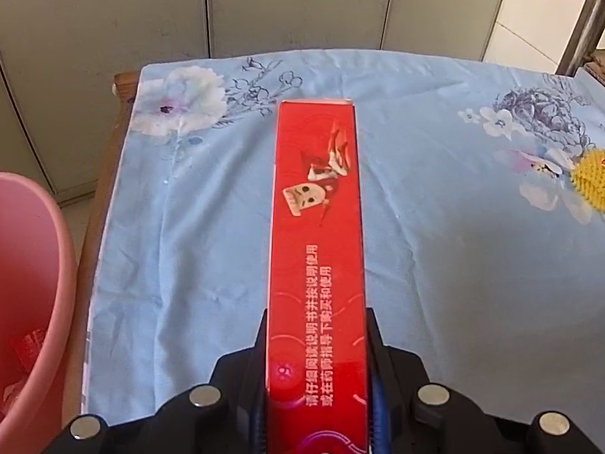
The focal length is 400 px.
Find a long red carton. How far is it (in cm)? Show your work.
Pixel: (318, 247)
Edge pixels: (265, 347), (366, 346)
Size in the image = sqrt((366 - 265)**2 + (347 - 346)**2) = 101 px
True size ~ 2.4 cm
Depth = focal length * true size / size in the image = 400 * 2.4 / 101 = 9.5 cm
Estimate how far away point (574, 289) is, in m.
0.23
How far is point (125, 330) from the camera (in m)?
0.18
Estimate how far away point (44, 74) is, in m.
0.55
